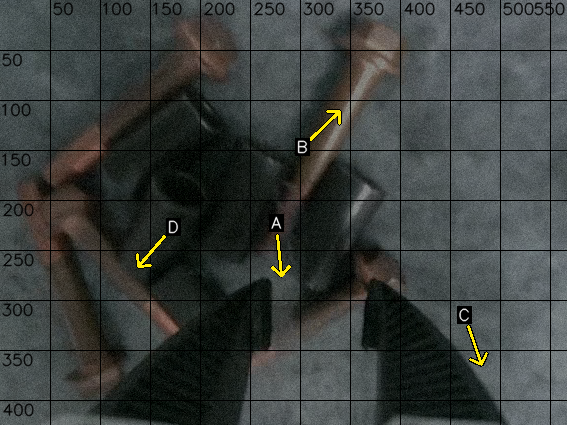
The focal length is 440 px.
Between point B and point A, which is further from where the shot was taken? point A
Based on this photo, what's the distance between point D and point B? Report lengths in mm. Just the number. 74
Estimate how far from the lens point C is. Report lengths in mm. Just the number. 133
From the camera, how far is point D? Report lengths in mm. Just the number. 133
